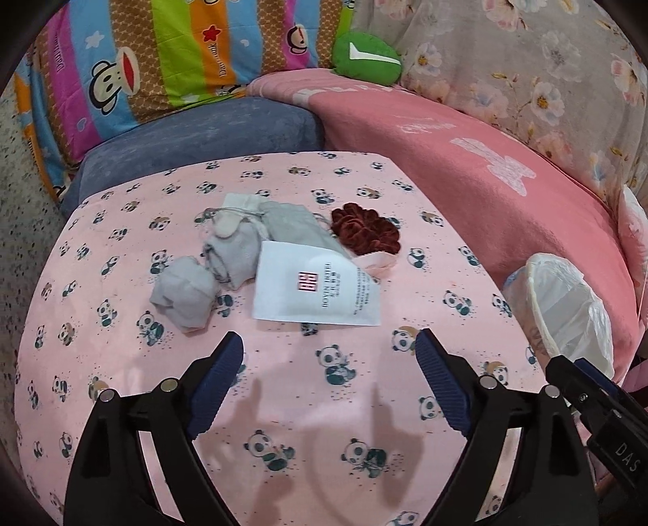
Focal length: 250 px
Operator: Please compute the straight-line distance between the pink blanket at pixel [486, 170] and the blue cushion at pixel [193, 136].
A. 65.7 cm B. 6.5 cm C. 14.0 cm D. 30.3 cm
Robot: A.
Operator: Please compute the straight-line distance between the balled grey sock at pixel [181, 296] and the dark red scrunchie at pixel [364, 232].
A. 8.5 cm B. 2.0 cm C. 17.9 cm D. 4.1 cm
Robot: C.
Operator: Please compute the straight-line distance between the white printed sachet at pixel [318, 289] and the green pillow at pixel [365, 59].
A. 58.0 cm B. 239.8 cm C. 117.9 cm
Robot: C.
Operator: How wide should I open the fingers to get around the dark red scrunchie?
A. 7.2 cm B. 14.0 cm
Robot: A.
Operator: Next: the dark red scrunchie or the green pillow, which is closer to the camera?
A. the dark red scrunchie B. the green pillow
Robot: A.
